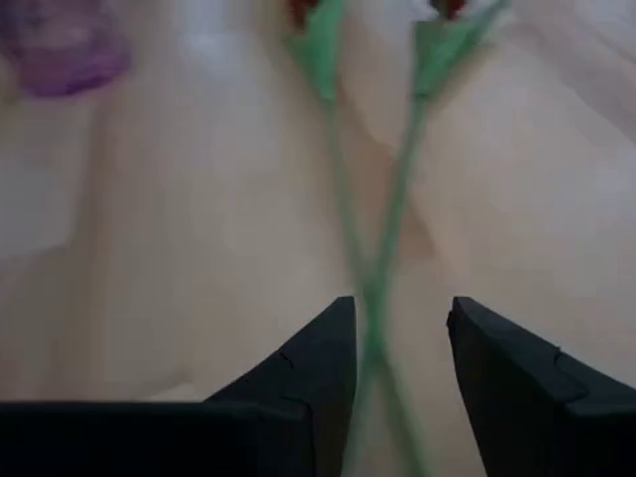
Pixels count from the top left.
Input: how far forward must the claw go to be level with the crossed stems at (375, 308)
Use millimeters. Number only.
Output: 33
